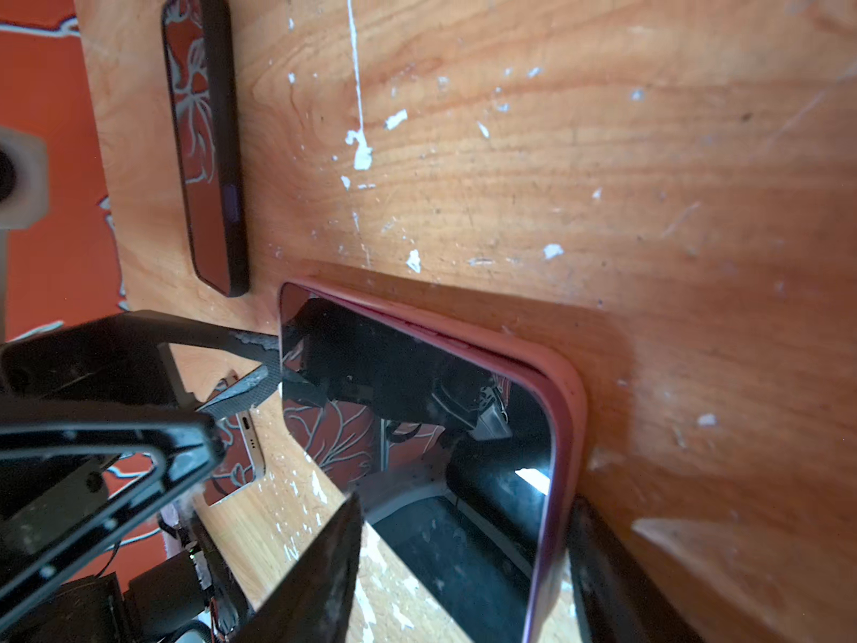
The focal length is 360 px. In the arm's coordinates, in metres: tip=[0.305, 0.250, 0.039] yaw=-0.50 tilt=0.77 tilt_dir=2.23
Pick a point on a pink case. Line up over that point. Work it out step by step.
Pink case: pixel (527, 363)
Going straight down, the gripper lands at: (479, 500)
Offset right in the picture ≈ 0.011 m
Offset up in the picture ≈ 0.038 m
Picture right, in the arm's axes = (cos(yaw), sin(yaw)) = (cos(-0.50), sin(-0.50)) = (0.878, -0.479)
Picture up, in the arm's axes = (-sin(yaw), cos(yaw)) = (0.479, 0.878)
Move = offset right × picture right + offset up × picture up = 0.011 × (0.878, -0.479) + 0.038 × (0.479, 0.878) = (0.028, 0.028) m
Goal = tip + move = (0.305, 0.250) + (0.028, 0.028) = (0.333, 0.278) m
Distance to move = √(0.028² + 0.028²) = 0.040 m
Lined up before the move (within 0.02 m)? 0.040 ≥ 0.02, so no
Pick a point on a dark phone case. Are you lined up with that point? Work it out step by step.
Dark phone case: pixel (216, 30)
Going straight down, the gripper lands at: (479, 500)
Offset right in the picture ≈ -0.165 m
Offset up in the picture ≈ 0.162 m
Picture right, in the arm's axes = (cos(yaw), sin(yaw)) = (cos(-0.50), sin(-0.50)) = (0.878, -0.479)
Picture up, in the arm's axes = (-sin(yaw), cos(yaw)) = (0.479, 0.878)
Move = offset right × picture right + offset up × picture up = -0.165 × (0.878, -0.479) + 0.162 × (0.479, 0.878) = (-0.067, 0.221) m
Goal = tip + move = (0.305, 0.250) + (-0.067, 0.221) = (0.238, 0.471) m
Distance to move = √((-0.067)² + 0.221²) = 0.231 m
Lined up (within 0.02 m)? 0.231 ≥ 0.02, so no
